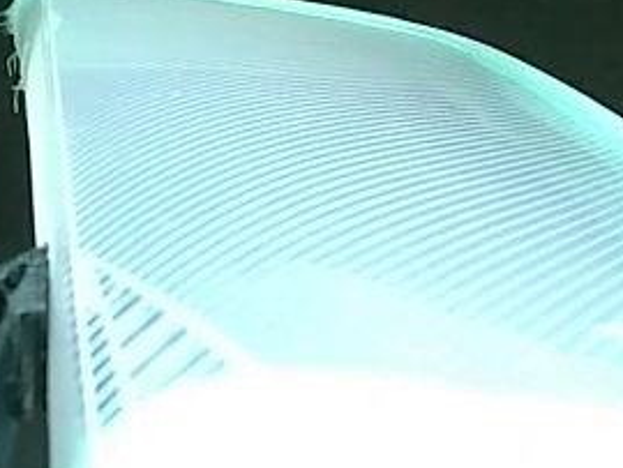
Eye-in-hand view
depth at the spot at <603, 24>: 342 mm
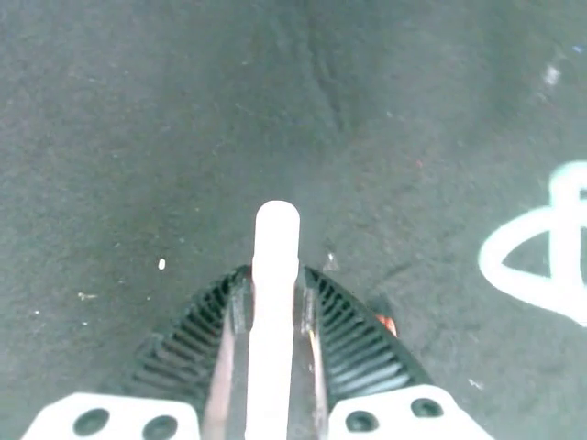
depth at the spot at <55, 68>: 147 mm
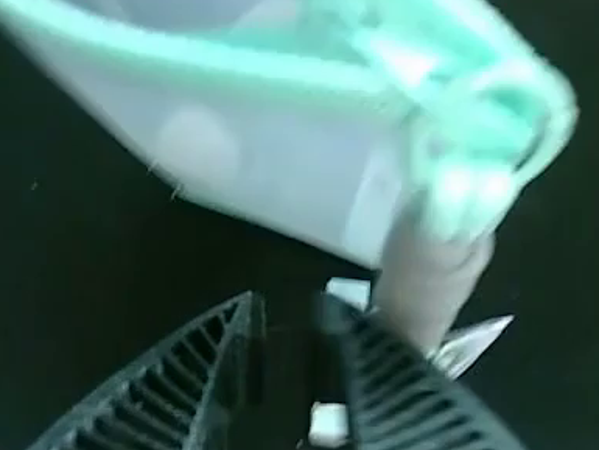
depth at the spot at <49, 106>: 342 mm
